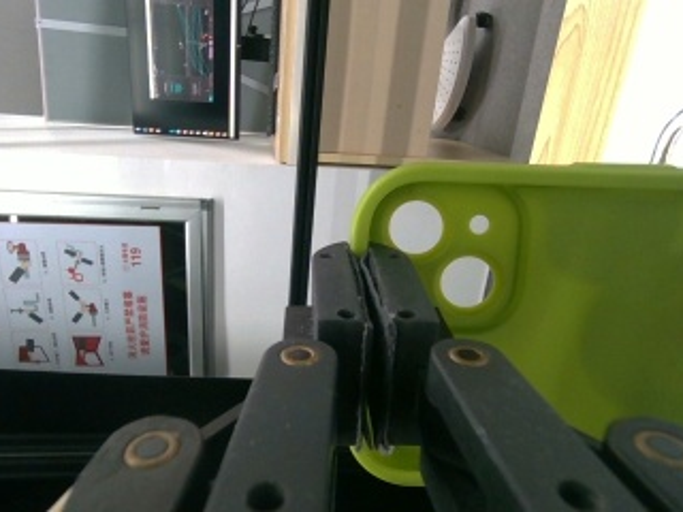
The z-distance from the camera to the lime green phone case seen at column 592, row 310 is ten centimetres.
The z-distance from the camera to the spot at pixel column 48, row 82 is one hundred sixty centimetres.
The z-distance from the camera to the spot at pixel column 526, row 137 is one hundred thirty-eight centimetres.
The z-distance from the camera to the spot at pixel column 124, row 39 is one hundred fifty-eight centimetres.
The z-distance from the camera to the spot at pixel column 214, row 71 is one hundred forty-nine centimetres.
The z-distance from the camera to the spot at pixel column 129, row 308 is one hundred twenty-seven centimetres.
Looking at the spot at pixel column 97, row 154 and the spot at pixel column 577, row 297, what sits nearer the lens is the spot at pixel column 577, row 297.
